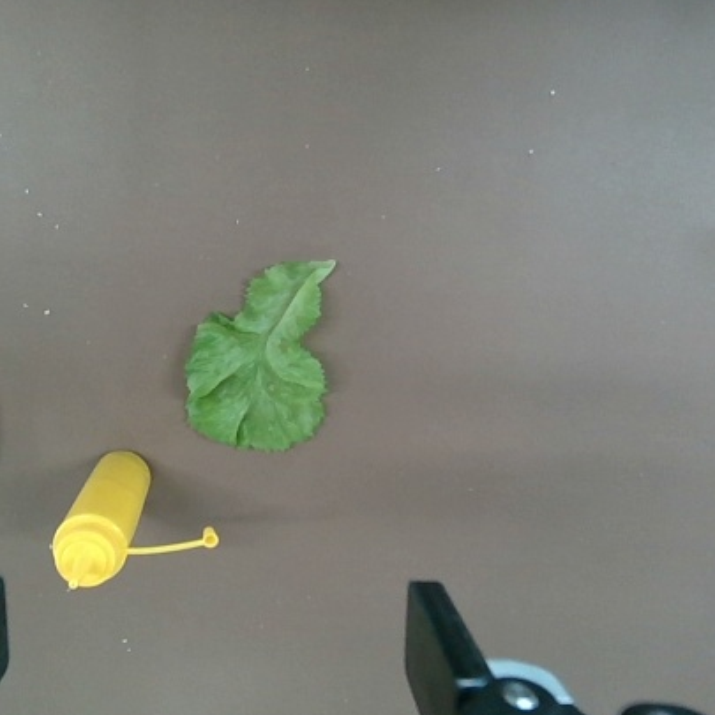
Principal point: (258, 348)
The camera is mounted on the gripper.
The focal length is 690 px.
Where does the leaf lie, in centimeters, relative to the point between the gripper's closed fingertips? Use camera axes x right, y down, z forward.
(0.9, -3.3, 38.6)
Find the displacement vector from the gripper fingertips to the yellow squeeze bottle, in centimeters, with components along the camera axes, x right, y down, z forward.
(-9.3, 6.4, 25.9)
